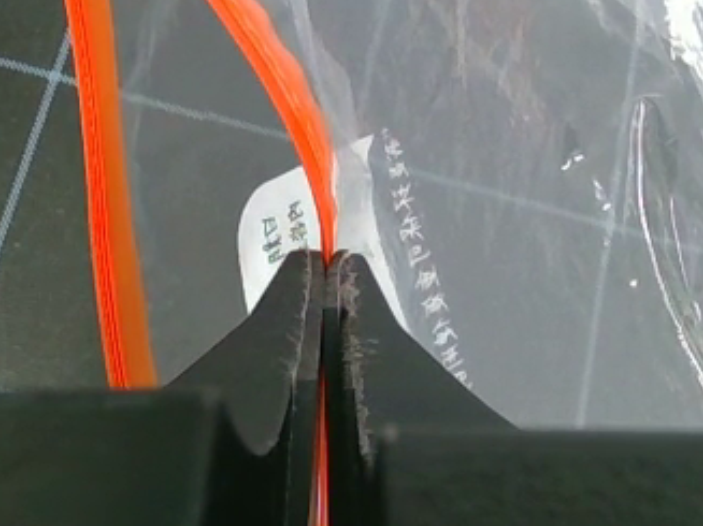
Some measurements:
Input: What's the camera's distance to pixel column 549, row 232? In cm, please.
Output: 31.8 cm
Input: Which one is less deep in the scene, pixel column 452, row 415 or pixel column 76, row 351?
Output: Pixel column 452, row 415
Input: what depth is pixel column 592, row 288 at
In cm, please.
Output: 31.8 cm
Input: Please determine whether pixel column 327, row 308 is closer to the camera than pixel column 471, row 28. True or false?
Output: True
Input: What's the distance between pixel column 592, row 288 and pixel column 471, row 28? In cm, please.
Output: 11.0 cm
Input: For this image, is pixel column 372, row 16 less than 20 cm away from the camera? True or false?
Output: False
Input: What's the as-the-crow-flies distance from pixel column 452, row 415 to pixel column 327, row 308? In cm, please.
Output: 3.7 cm
Input: Distance between pixel column 372, row 16 and pixel column 76, row 351 please
In cm, please.
Output: 16.2 cm
